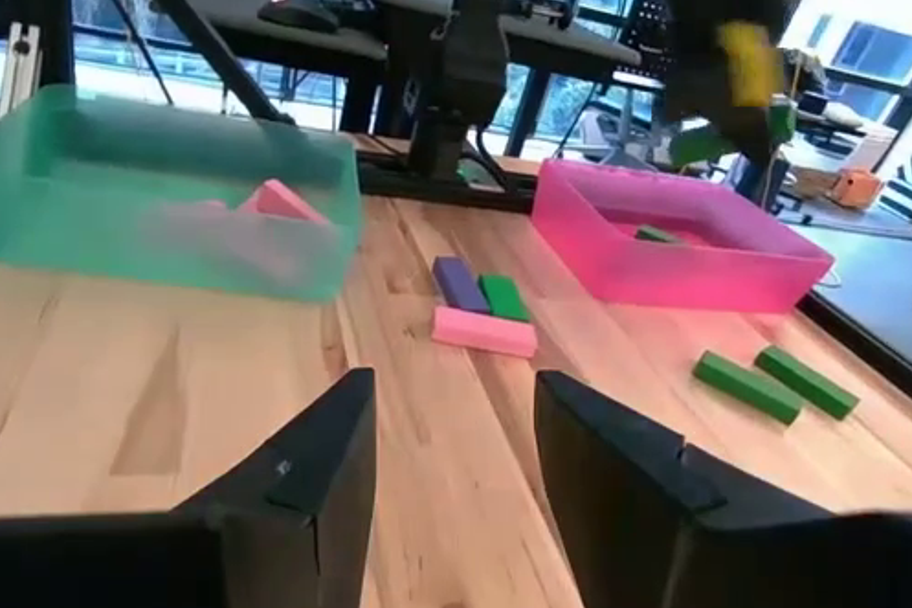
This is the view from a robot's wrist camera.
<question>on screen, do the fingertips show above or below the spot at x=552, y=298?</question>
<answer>Below.</answer>
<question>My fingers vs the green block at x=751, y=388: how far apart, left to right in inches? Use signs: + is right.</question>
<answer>9.5</answer>
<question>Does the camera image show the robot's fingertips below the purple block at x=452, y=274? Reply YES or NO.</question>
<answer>YES.</answer>
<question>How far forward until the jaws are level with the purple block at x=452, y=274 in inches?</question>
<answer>14.2</answer>
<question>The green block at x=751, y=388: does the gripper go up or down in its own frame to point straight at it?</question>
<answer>down</answer>
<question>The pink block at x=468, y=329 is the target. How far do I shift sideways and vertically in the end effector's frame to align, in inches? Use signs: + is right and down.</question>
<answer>[1.0, 4.6]</answer>
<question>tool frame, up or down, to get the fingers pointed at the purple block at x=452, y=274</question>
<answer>down</answer>
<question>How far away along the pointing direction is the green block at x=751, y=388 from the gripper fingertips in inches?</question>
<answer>11.6</answer>
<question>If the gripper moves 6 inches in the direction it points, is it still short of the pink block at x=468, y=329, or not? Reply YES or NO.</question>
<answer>YES.</answer>
